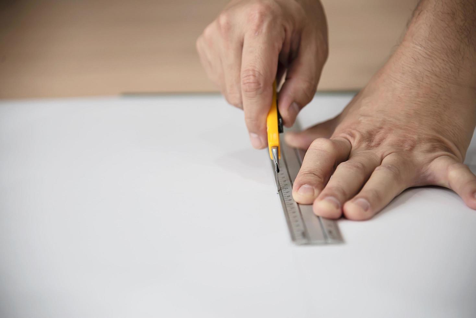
The straight-line distance between the metal ruler near <302, 212> and the yellow knife handle near <273, 124> is 3.3 inches.
